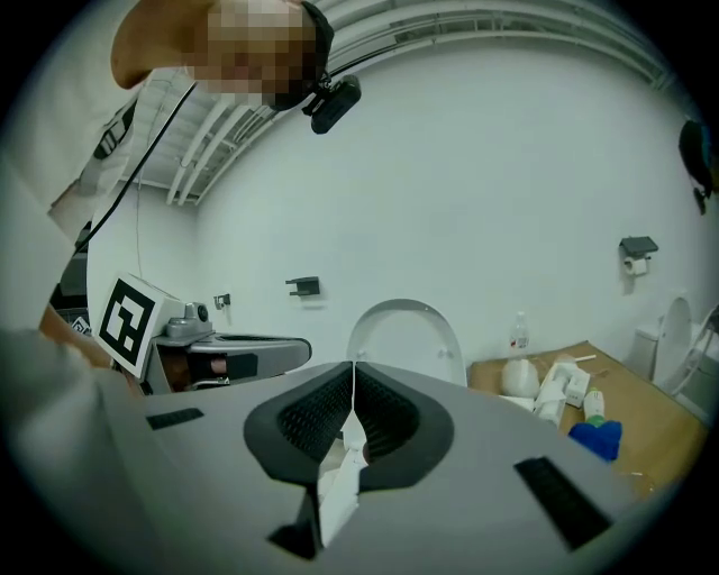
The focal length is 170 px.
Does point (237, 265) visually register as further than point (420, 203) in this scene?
Yes

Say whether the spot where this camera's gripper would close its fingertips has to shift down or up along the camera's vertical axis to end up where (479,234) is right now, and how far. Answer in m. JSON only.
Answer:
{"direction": "up", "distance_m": 0.244}

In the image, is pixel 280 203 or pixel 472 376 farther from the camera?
pixel 280 203

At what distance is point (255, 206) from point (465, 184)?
1411 mm

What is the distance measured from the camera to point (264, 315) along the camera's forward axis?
114.6 cm

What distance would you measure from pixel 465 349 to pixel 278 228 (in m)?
1.26

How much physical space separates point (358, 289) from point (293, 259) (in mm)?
467

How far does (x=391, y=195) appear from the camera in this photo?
728mm

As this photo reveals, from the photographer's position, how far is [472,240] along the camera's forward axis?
58.9cm

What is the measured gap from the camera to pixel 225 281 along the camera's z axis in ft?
4.67

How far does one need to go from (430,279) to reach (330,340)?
60.3 cm

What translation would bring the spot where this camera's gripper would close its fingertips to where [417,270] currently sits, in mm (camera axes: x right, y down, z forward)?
(263, -104, 586)

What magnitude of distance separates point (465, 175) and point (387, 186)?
0.36 meters

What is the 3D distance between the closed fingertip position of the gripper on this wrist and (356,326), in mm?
428

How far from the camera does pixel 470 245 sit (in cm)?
59.4

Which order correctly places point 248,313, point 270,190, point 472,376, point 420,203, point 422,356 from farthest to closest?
point 248,313
point 270,190
point 420,203
point 472,376
point 422,356

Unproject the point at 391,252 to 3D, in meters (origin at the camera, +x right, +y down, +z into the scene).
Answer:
(0.154, -0.134, 0.739)

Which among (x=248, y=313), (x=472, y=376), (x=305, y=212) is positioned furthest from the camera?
(x=248, y=313)

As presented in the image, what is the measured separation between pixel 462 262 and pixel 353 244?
49.7 cm

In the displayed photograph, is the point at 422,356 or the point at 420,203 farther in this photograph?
the point at 420,203

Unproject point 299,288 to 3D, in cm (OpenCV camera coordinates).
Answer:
(-32.2, 3.3, 92.0)

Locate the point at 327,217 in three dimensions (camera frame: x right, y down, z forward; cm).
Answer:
(-16.0, -35.3, 88.2)

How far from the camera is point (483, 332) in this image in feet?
1.88

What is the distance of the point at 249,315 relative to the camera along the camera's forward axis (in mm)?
1239

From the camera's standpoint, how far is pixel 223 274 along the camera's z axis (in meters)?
1.44

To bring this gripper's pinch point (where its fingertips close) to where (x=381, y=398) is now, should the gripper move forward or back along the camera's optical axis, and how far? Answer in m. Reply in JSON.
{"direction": "back", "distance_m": 0.029}

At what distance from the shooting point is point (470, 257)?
0.60 meters
